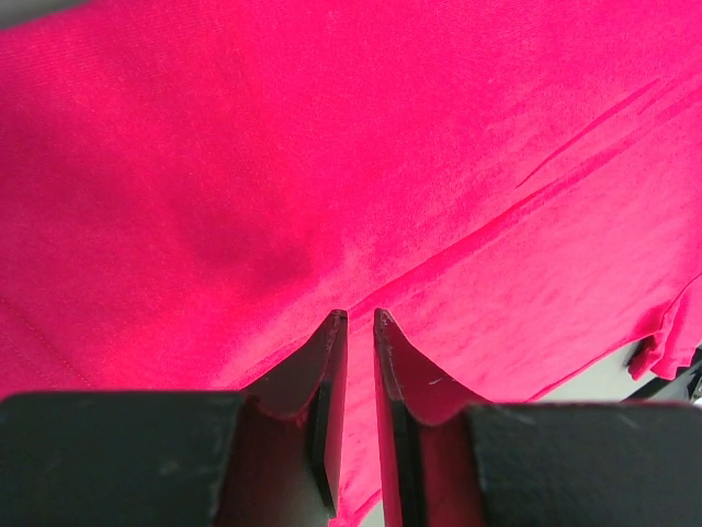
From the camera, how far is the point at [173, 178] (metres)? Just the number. 0.125
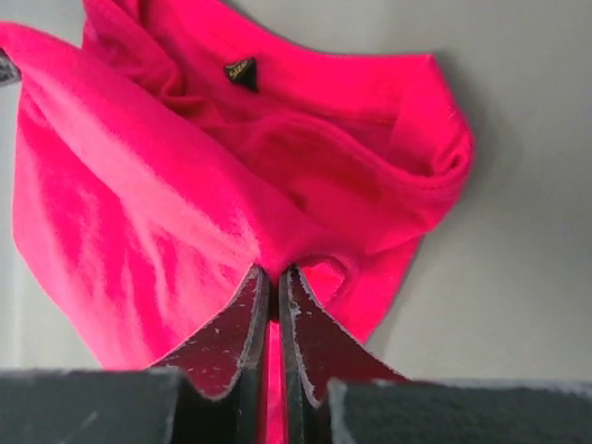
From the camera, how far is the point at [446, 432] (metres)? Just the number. 0.033
